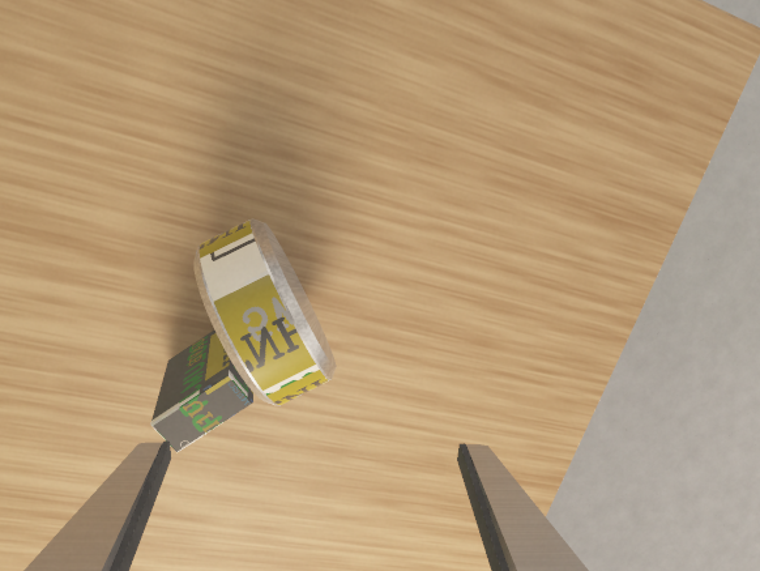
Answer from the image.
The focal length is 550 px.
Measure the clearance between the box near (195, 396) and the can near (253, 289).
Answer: 0.6cm
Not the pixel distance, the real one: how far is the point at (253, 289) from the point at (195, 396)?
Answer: 6.2cm
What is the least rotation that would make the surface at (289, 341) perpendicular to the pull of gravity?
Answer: 1 deg
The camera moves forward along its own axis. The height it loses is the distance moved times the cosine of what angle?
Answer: 24 deg
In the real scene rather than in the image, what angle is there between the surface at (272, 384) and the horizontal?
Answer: 22 deg
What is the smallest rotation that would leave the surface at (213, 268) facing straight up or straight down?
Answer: 59 deg
